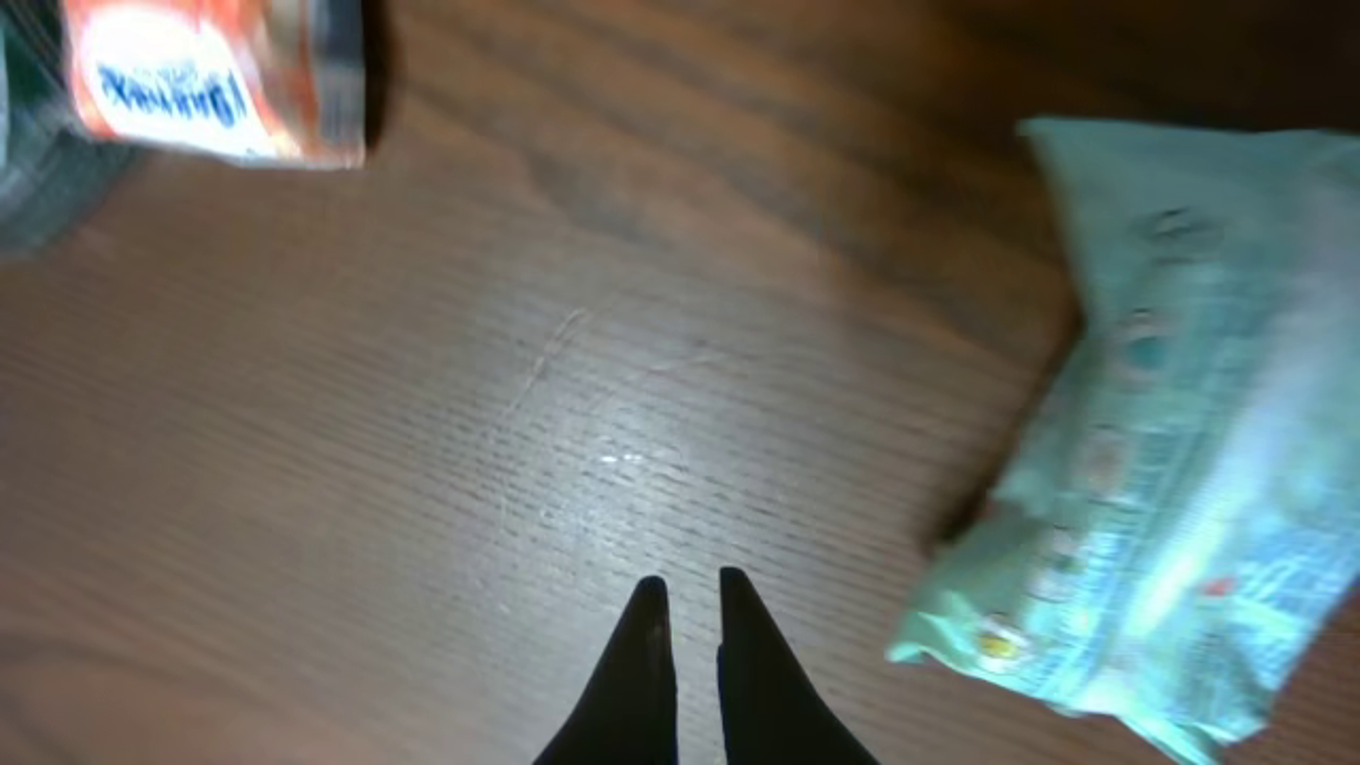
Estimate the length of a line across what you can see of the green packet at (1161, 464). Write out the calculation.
True span ≈ 11.4 cm
Edges: (1097, 713), (1247, 135)
Span in the image = √((1247 - 1097)² + (713 - 135)²) = 597 px
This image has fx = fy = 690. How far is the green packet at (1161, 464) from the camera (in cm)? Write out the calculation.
Distance = focal length × true span / span in the image = 690 × 11.4 / 597 = 13.2 cm
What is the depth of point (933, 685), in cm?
16.7
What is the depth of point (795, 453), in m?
0.157
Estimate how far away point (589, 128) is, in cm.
14.5
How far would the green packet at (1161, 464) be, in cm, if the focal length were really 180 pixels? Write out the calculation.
Distance = focal length × true span / span in the image = 180 × 11.4 / 597 = 3.4 cm
